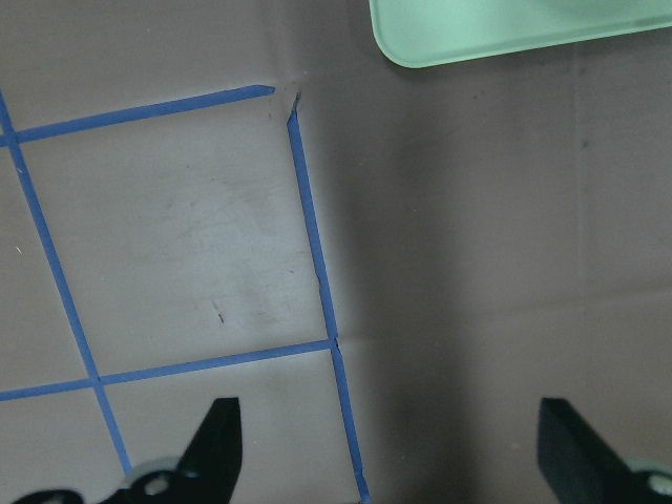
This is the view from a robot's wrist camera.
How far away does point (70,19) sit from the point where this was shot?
about 15.5 in
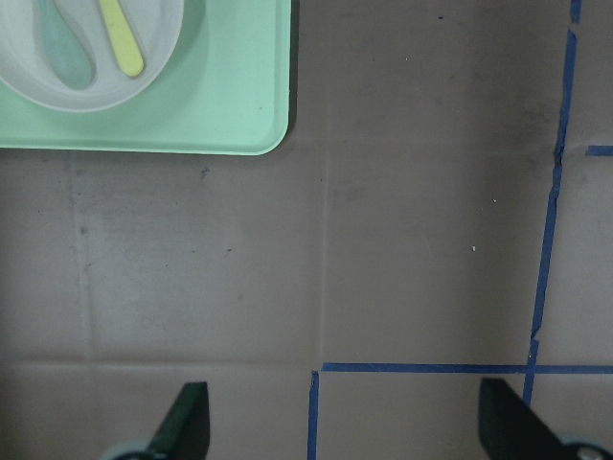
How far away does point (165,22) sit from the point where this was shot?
about 16.2 in
